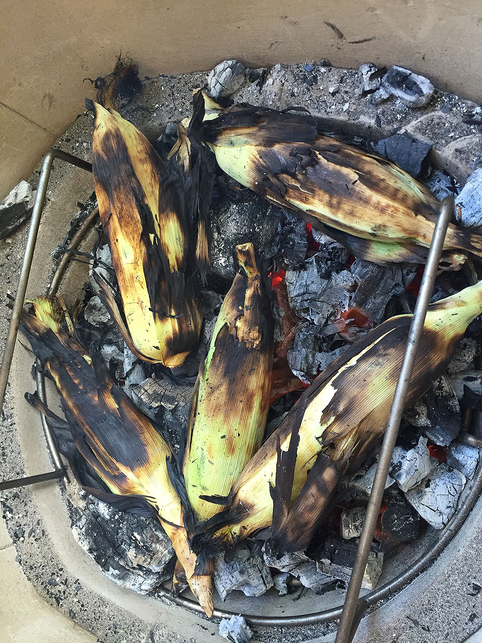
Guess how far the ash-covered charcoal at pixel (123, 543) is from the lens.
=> 45.3 centimeters
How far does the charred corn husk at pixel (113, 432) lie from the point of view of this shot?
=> 43.4 centimeters
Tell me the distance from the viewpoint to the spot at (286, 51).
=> 43.2 centimeters
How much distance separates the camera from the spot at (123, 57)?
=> 45.8 centimeters
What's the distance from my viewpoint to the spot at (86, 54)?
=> 45.7 centimeters
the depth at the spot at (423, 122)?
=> 40.1 centimeters
